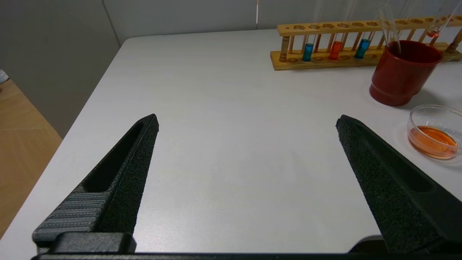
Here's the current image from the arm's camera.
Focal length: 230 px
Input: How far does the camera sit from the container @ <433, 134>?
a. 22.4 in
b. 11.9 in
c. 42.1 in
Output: b.
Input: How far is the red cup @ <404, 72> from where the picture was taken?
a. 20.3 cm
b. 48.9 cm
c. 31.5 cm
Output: c.
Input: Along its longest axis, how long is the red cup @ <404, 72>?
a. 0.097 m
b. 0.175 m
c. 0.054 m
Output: a.
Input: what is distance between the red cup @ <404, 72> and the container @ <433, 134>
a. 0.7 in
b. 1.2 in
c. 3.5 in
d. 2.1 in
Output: c.
